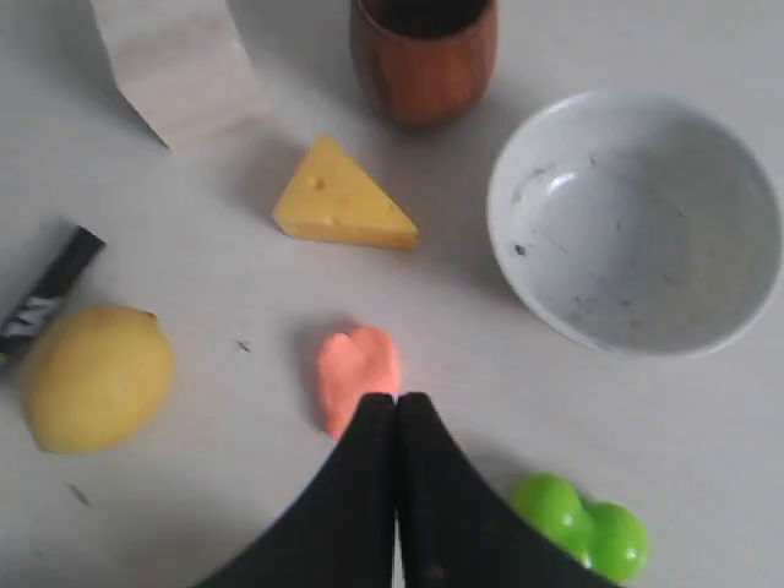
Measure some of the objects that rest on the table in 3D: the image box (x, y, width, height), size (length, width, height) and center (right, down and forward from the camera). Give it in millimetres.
1. yellow lemon: [23, 306, 151, 147], [61, 55, 59], [-131, 41, 289] mm
2. yellow cheese wedge: [273, 135, 146, 114], [70, 46, 36], [-20, -50, 319] mm

